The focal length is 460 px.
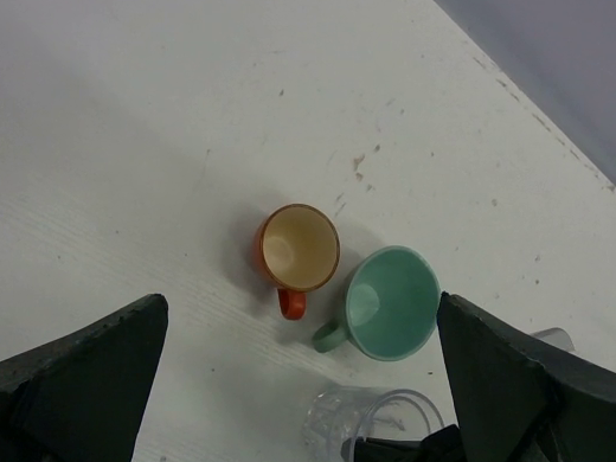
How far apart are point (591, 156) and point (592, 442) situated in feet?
2.210

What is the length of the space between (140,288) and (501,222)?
0.388 meters

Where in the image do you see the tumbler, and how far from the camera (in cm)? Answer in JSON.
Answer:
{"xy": [346, 423], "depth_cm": 32.8}

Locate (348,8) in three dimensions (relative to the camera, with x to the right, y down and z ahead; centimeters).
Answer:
(4.1, -22.0, 46.5)

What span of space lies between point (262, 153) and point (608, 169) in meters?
0.514

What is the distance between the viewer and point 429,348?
442mm

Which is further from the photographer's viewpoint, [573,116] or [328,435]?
[573,116]

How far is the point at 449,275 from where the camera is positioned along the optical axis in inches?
18.48

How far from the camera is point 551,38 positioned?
0.535 meters

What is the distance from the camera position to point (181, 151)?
36.7 centimetres

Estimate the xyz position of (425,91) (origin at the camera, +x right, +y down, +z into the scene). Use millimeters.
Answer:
(126, -148, 494)

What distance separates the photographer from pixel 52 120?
329mm

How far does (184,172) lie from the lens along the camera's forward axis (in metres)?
0.365

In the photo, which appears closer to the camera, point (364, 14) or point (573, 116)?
point (364, 14)

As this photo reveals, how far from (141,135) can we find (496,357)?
32.0 cm

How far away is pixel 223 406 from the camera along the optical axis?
1.139ft

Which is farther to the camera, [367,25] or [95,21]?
[367,25]

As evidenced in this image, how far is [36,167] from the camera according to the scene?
0.320 m
